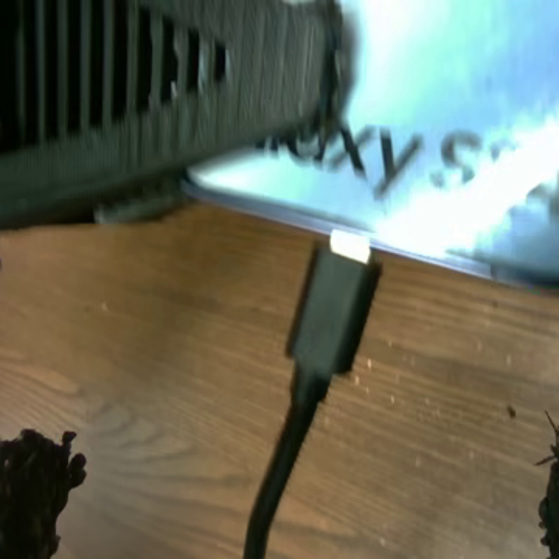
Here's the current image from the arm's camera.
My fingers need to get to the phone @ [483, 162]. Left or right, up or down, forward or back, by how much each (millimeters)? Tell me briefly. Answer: 25 millimeters right, 56 millimeters up and 0 millimeters forward in the hand's frame.
